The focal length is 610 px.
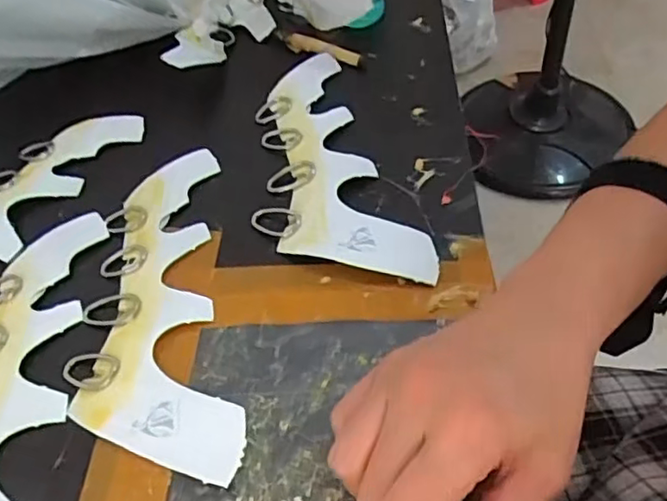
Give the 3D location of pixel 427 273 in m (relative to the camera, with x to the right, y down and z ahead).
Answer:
(0.053, 0.013, 0.348)

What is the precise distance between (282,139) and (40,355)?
208 mm

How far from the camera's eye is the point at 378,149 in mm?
415

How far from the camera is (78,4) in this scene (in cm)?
43.2

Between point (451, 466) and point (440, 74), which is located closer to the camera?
point (451, 466)

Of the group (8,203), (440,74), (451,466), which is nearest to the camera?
(451,466)

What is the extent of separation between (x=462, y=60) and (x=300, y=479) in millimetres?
1498

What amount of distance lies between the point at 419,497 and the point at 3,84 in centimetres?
46.0

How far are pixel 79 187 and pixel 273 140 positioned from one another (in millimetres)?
136

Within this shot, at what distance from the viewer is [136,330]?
34.1 centimetres

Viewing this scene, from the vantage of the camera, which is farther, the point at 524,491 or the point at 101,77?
the point at 101,77

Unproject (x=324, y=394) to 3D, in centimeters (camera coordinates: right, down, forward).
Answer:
(-0.5, 7.2, 31.0)

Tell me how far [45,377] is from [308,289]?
148 mm

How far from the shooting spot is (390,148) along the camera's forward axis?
41.7 cm

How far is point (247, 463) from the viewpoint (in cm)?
29.3

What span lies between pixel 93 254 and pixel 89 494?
0.494ft

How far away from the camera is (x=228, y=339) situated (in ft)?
1.11

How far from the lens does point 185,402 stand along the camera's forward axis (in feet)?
1.02

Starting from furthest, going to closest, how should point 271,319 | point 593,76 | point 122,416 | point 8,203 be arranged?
point 593,76 > point 8,203 > point 271,319 > point 122,416

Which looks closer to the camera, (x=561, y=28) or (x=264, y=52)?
(x=264, y=52)

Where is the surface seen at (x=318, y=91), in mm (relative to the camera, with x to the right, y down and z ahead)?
(-11, -119, 460)

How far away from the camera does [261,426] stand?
30.2 cm

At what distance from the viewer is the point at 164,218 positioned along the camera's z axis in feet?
1.30
